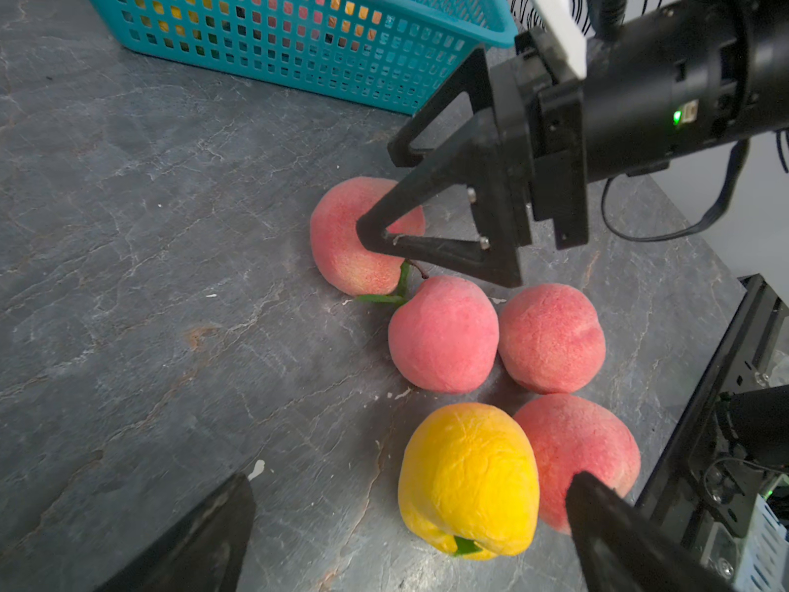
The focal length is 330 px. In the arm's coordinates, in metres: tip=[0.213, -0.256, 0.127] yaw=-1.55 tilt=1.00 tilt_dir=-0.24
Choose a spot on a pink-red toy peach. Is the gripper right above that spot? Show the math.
Pink-red toy peach: pixel (443, 329)
Going straight down, the gripper lands at: (330, 486)
Error right in the image ≈ 0.044 m
Error up in the image ≈ 0.074 m
Image right, in the arm's axes = (cos(yaw), sin(yaw)) = (cos(-1.55), sin(-1.55)) = (0.021, -1.000)
Image up, in the arm's axes = (-sin(yaw), cos(yaw)) = (1.000, 0.021)
Move = error right × image right + error up × image up = 0.044 × (0.021, -1.000) + 0.074 × (1.000, 0.021) = (0.075, -0.042) m
Goal = tip + move = (0.213, -0.256) + (0.075, -0.042) = (0.288, -0.298) m
Distance to move = √(0.075² + (-0.042)²) = 0.086 m
Lined up (within 0.02 m)? 0.086 ≥ 0.02, so no
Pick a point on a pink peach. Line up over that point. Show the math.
Pink peach: pixel (551, 331)
Going straight down, the gripper lands at: (330, 486)
Error right in the image ≈ 0.129 m
Error up in the image ≈ 0.086 m
Image right, in the arm's axes = (cos(yaw), sin(yaw)) = (cos(-1.55), sin(-1.55)) = (0.021, -1.000)
Image up, in the arm's axes = (-sin(yaw), cos(yaw)) = (1.000, 0.021)
Move = error right × image right + error up × image up = 0.129 × (0.021, -1.000) + 0.086 × (1.000, 0.021) = (0.089, -0.127) m
Goal = tip + move = (0.213, -0.256) + (0.089, -0.127) = (0.302, -0.383) m
Distance to move = √(0.089² + (-0.127)²) = 0.155 m
Already lined up (within 0.02 m)? 0.155 ≥ 0.02, so no
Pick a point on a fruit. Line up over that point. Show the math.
Fruit: pixel (469, 490)
Going straight down, the gripper lands at: (330, 486)
Error right in the image ≈ 0.050 m
Error up in the image ≈ -0.002 m
Image right, in the arm's axes = (cos(yaw), sin(yaw)) = (cos(-1.55), sin(-1.55)) = (0.021, -1.000)
Image up, in the arm's axes = (-sin(yaw), cos(yaw)) = (1.000, 0.021)
Move = error right × image right + error up × image up = 0.050 × (0.021, -1.000) + (-0.002) × (1.000, 0.021) = (-0.001, -0.050) m
Goal = tip + move = (0.213, -0.256) + (-0.001, -0.050) = (0.212, -0.306) m
Distance to move = √((-0.001)² + (-0.050)²) = 0.050 m
Already lined up (within 0.02 m)? 0.050 ≥ 0.02, so no
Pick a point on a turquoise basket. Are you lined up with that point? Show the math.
Turquoise basket: pixel (374, 52)
Going straight down, the gripper lands at: (330, 486)
Error right in the image ≈ -0.008 m, after correcting for the viewing angle (in raw pixels, the point is right of the landing spot)
Error up in the image ≈ 0.307 m
Image right, in the arm's axes = (cos(yaw), sin(yaw)) = (cos(-1.55), sin(-1.55)) = (0.021, -1.000)
Image up, in the arm's axes = (-sin(yaw), cos(yaw)) = (1.000, 0.021)
Move = error right × image right + error up × image up = -0.008 × (0.021, -1.000) + 0.307 × (1.000, 0.021) = (0.307, 0.014) m
Goal = tip + move = (0.213, -0.256) + (0.307, 0.014) = (0.520, -0.242) m
Distance to move = √(0.307² + 0.014²) = 0.307 m
Lined up (within 0.02 m)? 0.307 ≥ 0.02, so no
